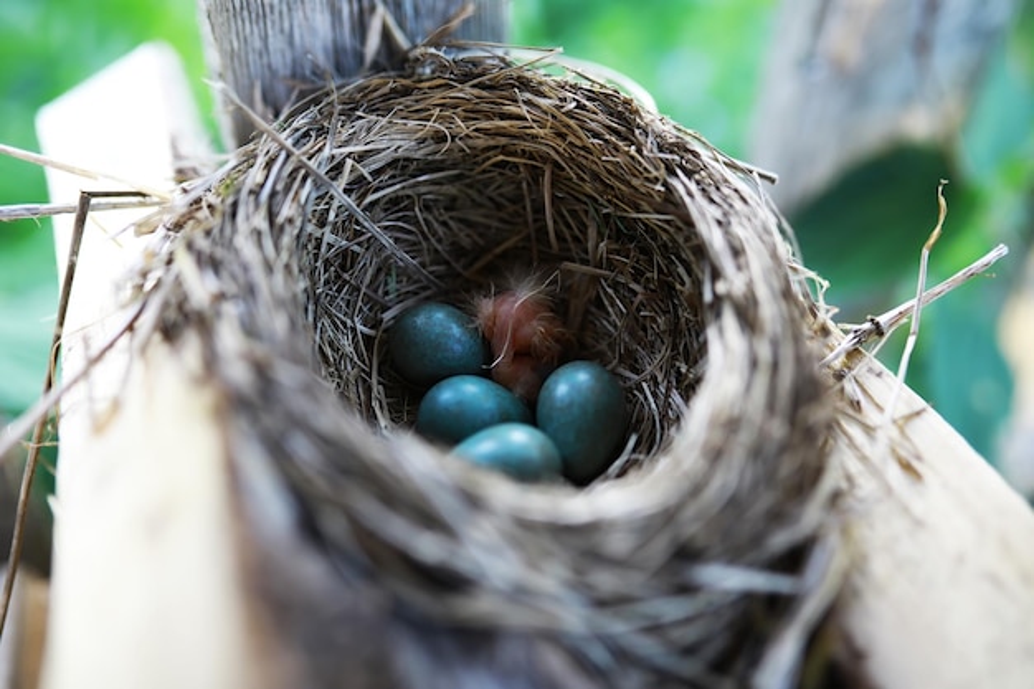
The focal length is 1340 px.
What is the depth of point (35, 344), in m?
0.384
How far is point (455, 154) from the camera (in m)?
0.330
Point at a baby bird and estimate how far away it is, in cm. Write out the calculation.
Position in the image: (522, 337)
Endpoints: (514, 288), (532, 400)
Size in pixels = √((532 - 514)² + (400 - 288)²) = 113 px
True size ≈ 2.8 cm
Depth = focal length · true size / size in pixels = 1340 · 2.8 / 113 = 33.2 cm
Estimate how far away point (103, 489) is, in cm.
24.5
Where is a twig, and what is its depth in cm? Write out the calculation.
Position in the image: (917, 301)
Endpoints: (889, 423), (947, 180)
Size in pixels = √((947 - 889)² + (423 - 180)²) = 250 px
True size ≈ 5.4 cm
Depth = focal length · true size / size in pixels = 1340 · 5.4 / 250 = 28.9 cm
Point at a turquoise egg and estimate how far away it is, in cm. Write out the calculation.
Position in the image: (583, 418)
Endpoints: (575, 362), (592, 479)
Size in pixels = √((592 - 575)² + (479 - 362)²) = 118 px
True size ≈ 2.6 cm
Depth = focal length · true size / size in pixels = 1340 · 2.6 / 118 = 29.5 cm
